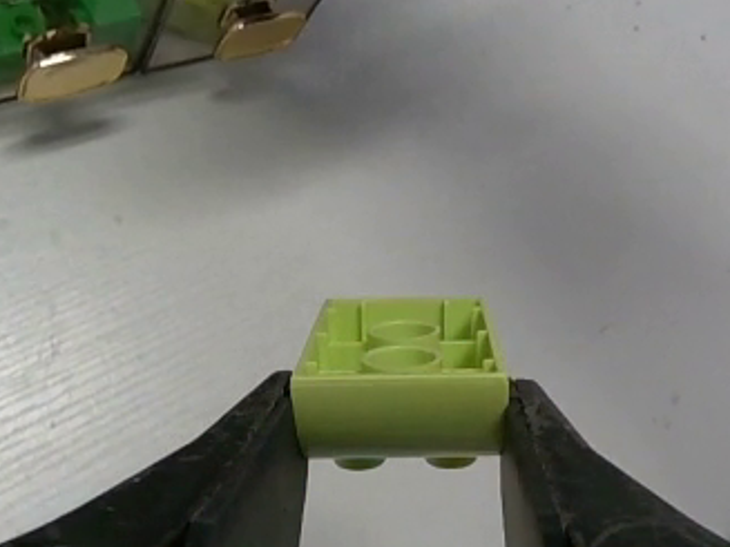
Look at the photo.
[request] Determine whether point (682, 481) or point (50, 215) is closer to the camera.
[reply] point (50, 215)
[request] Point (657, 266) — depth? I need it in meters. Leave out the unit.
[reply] 0.464
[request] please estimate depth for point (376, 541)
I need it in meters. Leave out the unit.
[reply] 0.340
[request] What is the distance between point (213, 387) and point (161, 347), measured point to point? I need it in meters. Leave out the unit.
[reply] 0.024
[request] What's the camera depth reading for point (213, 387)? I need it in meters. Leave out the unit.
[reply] 0.336
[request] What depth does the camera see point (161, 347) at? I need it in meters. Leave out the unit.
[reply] 0.334
